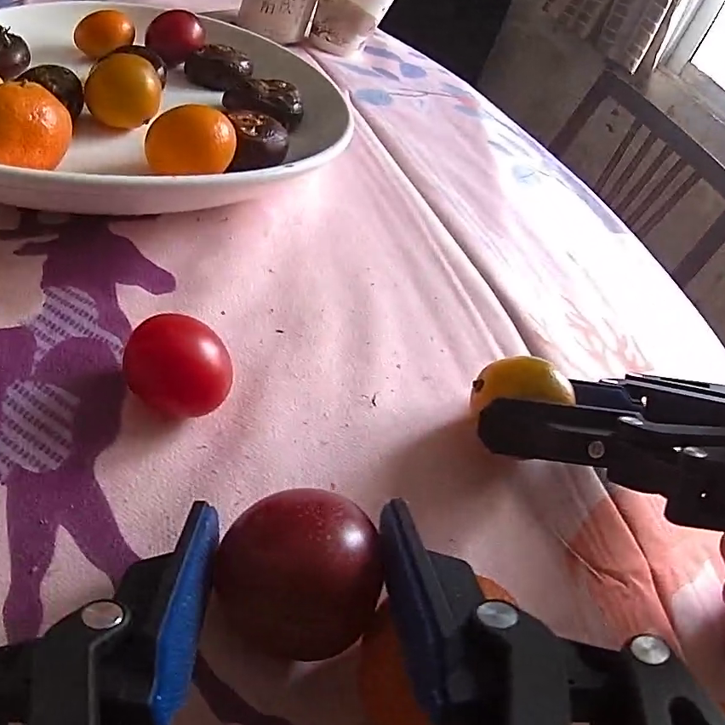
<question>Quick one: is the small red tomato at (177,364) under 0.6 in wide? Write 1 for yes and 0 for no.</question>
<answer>0</answer>
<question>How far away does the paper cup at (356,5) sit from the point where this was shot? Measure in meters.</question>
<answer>0.37 m.</answer>
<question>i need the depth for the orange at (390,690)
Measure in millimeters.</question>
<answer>About 98 mm.</answer>
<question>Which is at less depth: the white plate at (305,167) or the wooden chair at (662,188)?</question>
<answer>It looks like the white plate is nearer.</answer>
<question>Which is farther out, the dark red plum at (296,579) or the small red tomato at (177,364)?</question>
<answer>Probably the small red tomato.</answer>
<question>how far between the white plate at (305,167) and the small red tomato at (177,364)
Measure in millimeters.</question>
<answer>Just about 103 mm.</answer>
